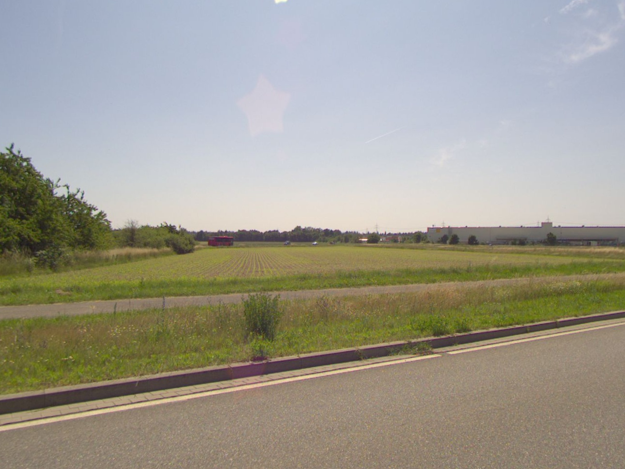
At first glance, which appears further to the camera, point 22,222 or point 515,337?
point 22,222

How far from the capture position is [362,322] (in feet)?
27.6

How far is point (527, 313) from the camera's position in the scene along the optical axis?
32.5ft

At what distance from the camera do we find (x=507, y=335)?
8586mm

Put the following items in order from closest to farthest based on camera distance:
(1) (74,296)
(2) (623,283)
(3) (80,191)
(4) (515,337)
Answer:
1. (4) (515,337)
2. (1) (74,296)
3. (2) (623,283)
4. (3) (80,191)

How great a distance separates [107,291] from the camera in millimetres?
13383

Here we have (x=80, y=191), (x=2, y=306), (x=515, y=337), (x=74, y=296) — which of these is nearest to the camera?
(x=515, y=337)

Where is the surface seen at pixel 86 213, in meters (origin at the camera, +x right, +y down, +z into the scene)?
(-19.28, -1.72, 39.34)

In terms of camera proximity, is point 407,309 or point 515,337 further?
point 407,309

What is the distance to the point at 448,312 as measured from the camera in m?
9.80

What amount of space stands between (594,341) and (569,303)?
3.77m

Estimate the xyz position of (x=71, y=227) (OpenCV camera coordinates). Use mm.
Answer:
(-18856, -507, 35899)

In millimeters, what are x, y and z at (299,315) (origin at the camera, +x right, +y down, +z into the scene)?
(-279, 1507, 9363)

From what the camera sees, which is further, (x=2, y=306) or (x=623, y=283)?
(x=623, y=283)

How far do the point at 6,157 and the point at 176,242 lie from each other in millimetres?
41744

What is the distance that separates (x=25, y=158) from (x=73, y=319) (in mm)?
26741

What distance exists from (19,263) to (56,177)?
18.3 metres

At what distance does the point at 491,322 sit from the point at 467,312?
1088mm

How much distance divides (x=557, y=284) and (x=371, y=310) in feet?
22.4

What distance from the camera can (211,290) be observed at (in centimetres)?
1472

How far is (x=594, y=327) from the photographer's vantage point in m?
9.36

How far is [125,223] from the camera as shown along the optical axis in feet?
212

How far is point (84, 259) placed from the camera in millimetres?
33748
